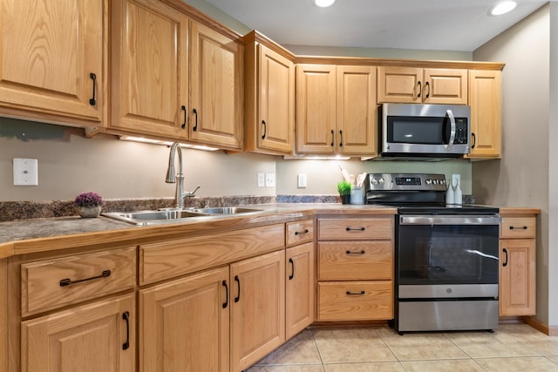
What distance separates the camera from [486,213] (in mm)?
2119

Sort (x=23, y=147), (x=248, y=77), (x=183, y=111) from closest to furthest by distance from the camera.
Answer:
(x=23, y=147) → (x=183, y=111) → (x=248, y=77)

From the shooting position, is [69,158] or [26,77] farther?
[69,158]

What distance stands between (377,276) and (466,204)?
4.14 ft

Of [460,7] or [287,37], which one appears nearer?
[460,7]

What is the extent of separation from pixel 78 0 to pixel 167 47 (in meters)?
0.43

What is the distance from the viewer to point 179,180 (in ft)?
5.84

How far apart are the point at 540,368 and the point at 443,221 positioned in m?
0.97

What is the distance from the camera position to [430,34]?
2.52 m

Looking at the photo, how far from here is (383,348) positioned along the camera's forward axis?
6.23ft

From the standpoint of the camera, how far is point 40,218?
1.35 meters

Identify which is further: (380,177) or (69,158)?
(380,177)

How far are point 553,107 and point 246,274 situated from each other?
8.09 feet

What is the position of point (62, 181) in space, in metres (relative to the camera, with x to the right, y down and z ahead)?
(-1.08, -0.02, 1.43)

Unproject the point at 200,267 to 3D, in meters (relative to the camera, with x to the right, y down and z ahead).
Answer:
(-0.35, 0.36, 1.26)

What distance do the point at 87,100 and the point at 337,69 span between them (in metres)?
1.86

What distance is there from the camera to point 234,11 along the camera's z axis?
2.18 m

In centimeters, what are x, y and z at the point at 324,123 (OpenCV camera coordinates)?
(38, -53, 240)

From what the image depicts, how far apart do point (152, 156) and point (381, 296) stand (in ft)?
6.11

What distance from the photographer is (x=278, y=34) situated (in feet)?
8.18

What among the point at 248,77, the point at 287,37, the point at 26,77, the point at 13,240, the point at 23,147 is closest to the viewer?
the point at 13,240

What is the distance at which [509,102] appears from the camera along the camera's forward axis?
245 centimetres

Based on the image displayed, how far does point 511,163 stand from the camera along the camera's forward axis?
7.89 feet
